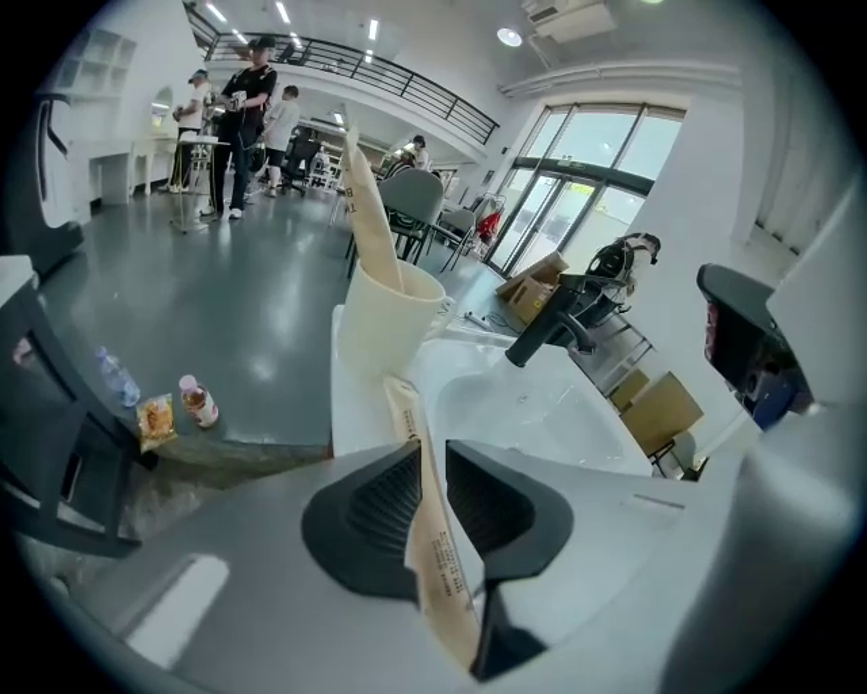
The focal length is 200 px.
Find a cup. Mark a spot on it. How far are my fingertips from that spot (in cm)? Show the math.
Where the fingertips would meet: at (445, 435), depth ≈ 11.0 cm
Cup: at (384, 328), depth ≈ 16.9 cm
Ahead = object depth - fingertip depth = 16.9 - 11.0 = 5.9 cm
Right of the fingertips ≈ -4.8 cm
Down from the fingertips ≈ -6.4 cm
Straight-line distance = √(ahead² + right² + down²) = √(5.9² + (-4.8)² + (-6.4)²) = 9.9 cm
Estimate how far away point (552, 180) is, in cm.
308.0
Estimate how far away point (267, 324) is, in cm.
76.5
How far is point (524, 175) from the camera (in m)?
3.611
